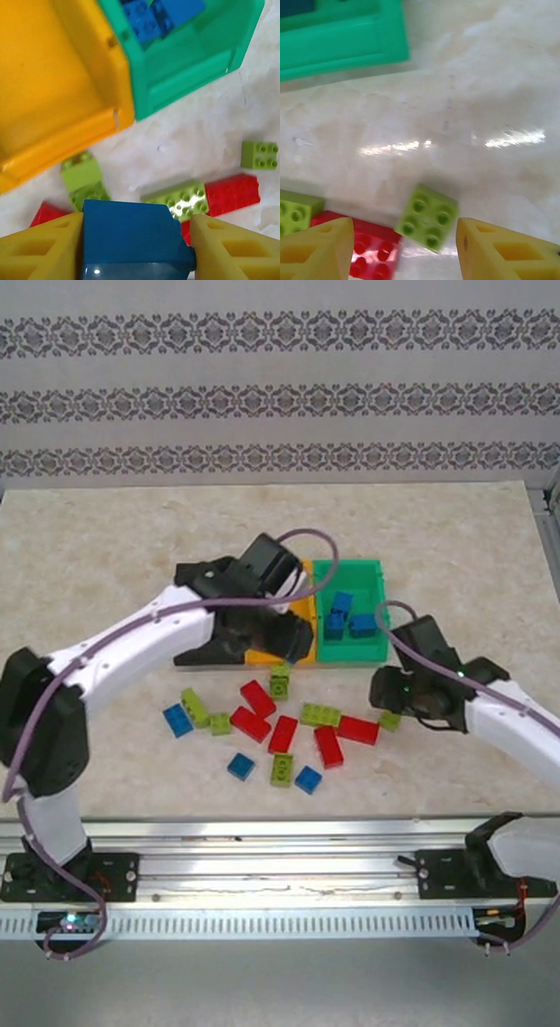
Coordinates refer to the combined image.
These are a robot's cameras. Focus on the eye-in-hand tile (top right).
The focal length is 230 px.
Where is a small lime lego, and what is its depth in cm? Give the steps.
Position in the image: (427, 217)
Edge pixels: (405, 206), (451, 229)
Apparent size = sqrt((451 - 405)^2 + (229 - 206)^2) = 51 px
Actual size ≈ 3.1 cm
Distance = focal length * actual size / apparent size = 230 * 3.1 / 51 = 14.0 cm
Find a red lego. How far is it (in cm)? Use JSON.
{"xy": [371, 248], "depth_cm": 15.2}
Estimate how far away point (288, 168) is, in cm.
18.4
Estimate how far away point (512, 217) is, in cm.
15.2
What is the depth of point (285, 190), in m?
0.185
